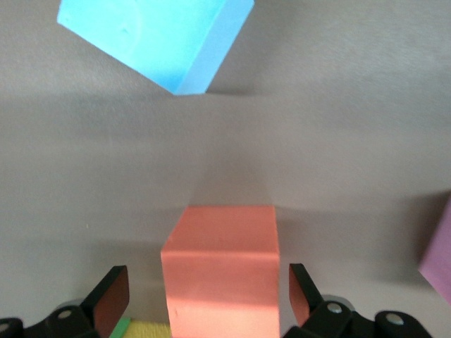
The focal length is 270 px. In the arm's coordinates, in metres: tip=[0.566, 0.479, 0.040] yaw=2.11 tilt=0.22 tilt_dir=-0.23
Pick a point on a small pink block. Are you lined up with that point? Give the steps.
Small pink block: at (221, 256)
Going straight down, the gripper lands at: (209, 269)
Gap right in the image ≈ 0.012 m
Gap up in the image ≈ 0.024 m
Image right, in the arm's axes = (cos(yaw), sin(yaw)) = (cos(2.11), sin(2.11)) = (-0.513, 0.858)
Image up, in the arm's axes = (-sin(yaw), cos(yaw)) = (-0.858, -0.513)
Move = gap right × image right + gap up × image up = 0.012 × (-0.513, 0.858) + 0.024 × (-0.858, -0.513) = (-0.027, -0.002) m
New position = tip + move = (0.566, 0.479) + (-0.027, -0.002) = (0.539, 0.477) m
Length of the move = √((-0.027)² + (-0.002)²) = 0.027 m
Lined up (within 0.02 m)? 0.027 ≥ 0.02, so no
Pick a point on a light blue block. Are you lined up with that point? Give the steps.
Light blue block: at (176, 41)
Going straight down, the gripper lands at: (209, 269)
Gap right in the image ≈ -0.006 m
Gap up in the image ≈ 0.122 m
Image right, in the arm's axes = (cos(yaw), sin(yaw)) = (cos(2.11), sin(2.11)) = (-0.513, 0.858)
Image up, in the arm's axes = (-sin(yaw), cos(yaw)) = (-0.858, -0.513)
Move = gap right × image right + gap up × image up = -0.006 × (-0.513, 0.858) + 0.122 × (-0.858, -0.513) = (-0.102, -0.068) m
New position = tip + move = (0.566, 0.479) + (-0.102, -0.068) = (0.464, 0.411) m
Length of the move = √((-0.102)² + (-0.068)²) = 0.123 m
Lined up (within 0.02 m)? 0.123 ≥ 0.02, so no
